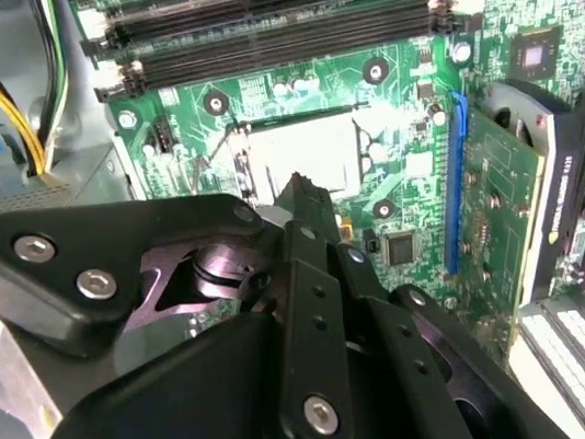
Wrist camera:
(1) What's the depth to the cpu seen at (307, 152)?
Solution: 21.4 cm.
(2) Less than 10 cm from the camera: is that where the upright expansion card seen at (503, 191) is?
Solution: No.
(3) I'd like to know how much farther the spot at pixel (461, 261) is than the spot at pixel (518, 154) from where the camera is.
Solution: 7.9 cm.
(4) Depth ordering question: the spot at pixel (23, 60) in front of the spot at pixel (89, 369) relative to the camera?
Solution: No.
